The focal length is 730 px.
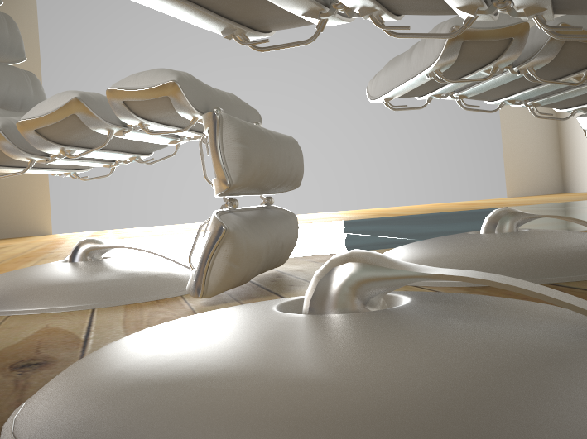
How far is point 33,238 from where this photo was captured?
5.81 metres

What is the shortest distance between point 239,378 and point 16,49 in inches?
59.1

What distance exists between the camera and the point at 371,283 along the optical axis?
0.58m

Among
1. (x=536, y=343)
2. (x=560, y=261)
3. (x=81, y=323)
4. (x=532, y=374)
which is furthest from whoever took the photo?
(x=560, y=261)

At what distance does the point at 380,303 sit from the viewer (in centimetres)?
62

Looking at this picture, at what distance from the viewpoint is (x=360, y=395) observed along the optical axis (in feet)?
1.39

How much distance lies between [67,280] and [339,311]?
815mm

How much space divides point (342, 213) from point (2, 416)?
5752 mm

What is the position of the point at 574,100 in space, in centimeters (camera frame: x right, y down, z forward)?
(57, -24, 151)

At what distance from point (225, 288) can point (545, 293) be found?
2.22 feet

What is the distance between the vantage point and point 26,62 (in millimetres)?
6551

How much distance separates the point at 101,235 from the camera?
532 cm

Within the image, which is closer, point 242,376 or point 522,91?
point 242,376

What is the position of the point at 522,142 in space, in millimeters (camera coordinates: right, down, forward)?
(2380, -806, 7751)

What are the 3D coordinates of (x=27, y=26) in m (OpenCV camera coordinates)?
(-2.45, -1.77, 6.55)

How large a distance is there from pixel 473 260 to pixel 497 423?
0.83 metres

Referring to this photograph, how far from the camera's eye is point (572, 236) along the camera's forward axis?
1.30 meters

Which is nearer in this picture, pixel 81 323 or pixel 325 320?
pixel 325 320

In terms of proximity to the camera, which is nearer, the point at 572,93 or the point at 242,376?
the point at 242,376

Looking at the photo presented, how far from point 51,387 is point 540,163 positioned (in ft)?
25.5

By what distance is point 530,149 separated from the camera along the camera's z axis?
7774mm

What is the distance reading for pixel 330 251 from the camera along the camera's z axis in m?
2.08

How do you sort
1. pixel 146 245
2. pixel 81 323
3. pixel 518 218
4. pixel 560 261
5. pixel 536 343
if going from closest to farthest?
pixel 536 343, pixel 81 323, pixel 560 261, pixel 518 218, pixel 146 245
